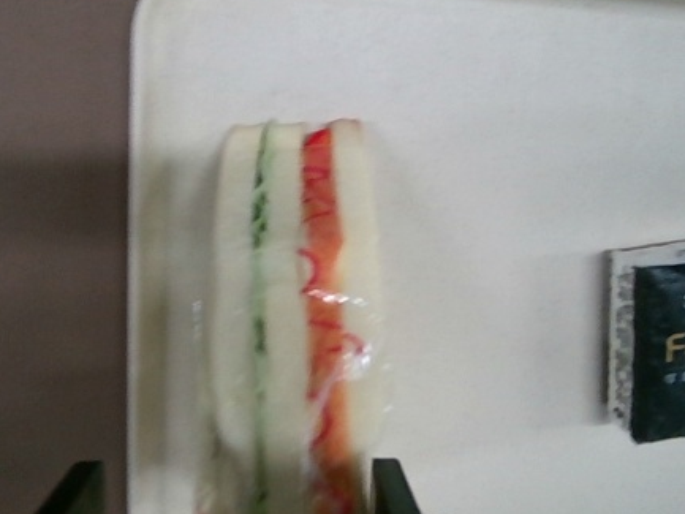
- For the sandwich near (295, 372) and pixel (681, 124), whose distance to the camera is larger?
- That's pixel (681, 124).
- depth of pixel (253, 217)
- It's roughly 14.2 cm from the lens.
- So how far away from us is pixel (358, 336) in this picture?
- 13.9 cm from the camera.
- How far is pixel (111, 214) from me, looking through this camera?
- Estimated at 22.6 cm.
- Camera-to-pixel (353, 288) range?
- I'd say 14.0 cm.
